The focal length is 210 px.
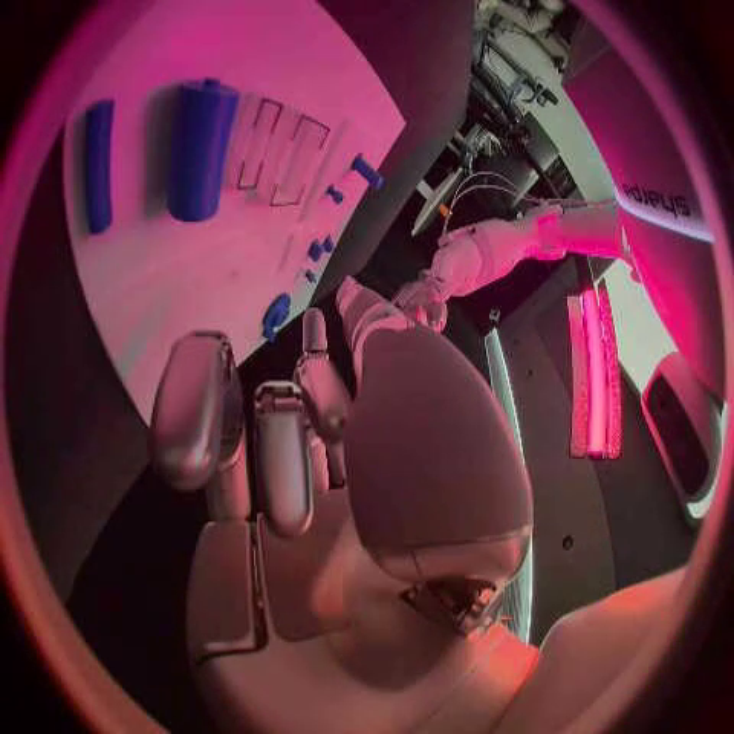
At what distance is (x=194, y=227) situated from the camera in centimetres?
10.8

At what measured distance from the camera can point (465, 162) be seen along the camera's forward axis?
3.408ft

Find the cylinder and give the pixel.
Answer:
(199, 146)

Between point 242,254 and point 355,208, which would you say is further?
point 355,208

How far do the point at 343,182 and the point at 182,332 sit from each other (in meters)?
0.244

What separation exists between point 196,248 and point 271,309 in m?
0.196

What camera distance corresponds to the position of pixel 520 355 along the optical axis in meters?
2.133

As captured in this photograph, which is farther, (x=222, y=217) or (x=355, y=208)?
(x=355, y=208)

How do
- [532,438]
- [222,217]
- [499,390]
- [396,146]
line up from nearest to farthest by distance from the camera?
[222,217], [396,146], [532,438], [499,390]

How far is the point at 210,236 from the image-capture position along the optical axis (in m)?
0.127

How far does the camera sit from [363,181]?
286 millimetres

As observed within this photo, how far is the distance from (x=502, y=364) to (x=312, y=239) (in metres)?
2.906

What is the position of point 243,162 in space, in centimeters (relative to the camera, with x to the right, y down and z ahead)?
(-8.0, -11.0, 10.0)

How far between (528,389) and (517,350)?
52.8 centimetres

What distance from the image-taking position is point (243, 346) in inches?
12.39

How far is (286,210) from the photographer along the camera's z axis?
0.629 feet

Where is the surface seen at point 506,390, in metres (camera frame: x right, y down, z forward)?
(1.790, 0.250, 2.181)

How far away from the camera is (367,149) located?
8.67 inches
